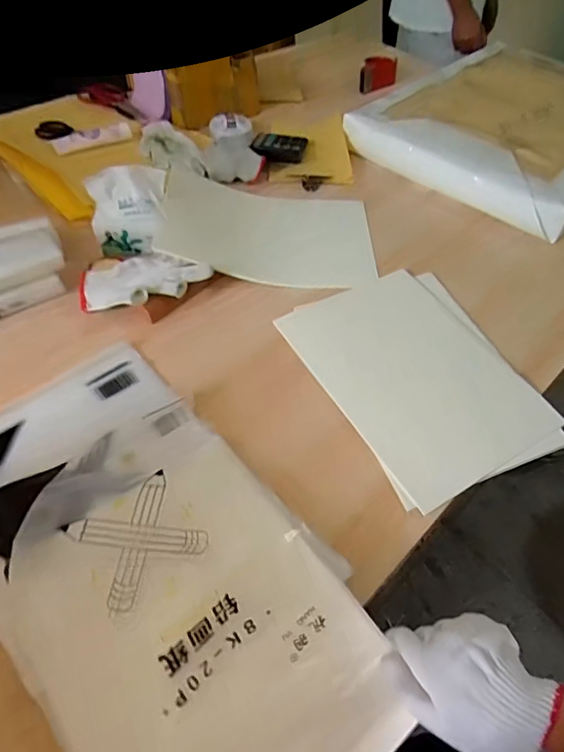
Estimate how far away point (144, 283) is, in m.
0.746
